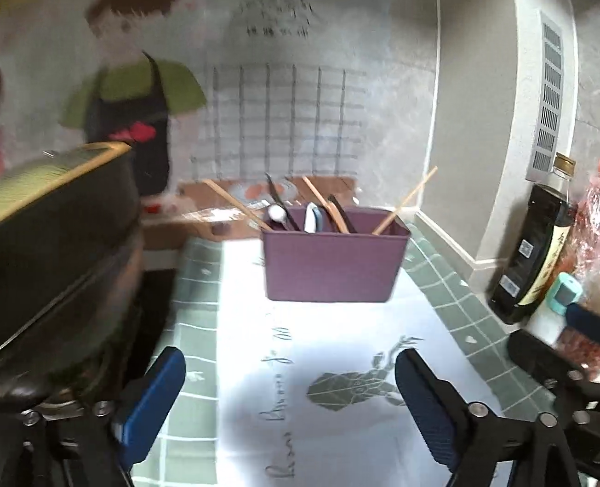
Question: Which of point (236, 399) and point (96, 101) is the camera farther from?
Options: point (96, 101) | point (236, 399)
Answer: point (96, 101)

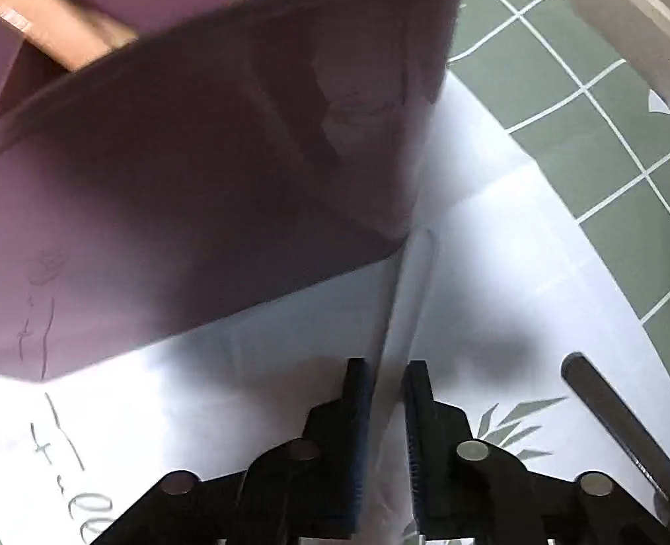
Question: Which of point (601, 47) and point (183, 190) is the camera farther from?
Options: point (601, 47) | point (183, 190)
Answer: point (601, 47)

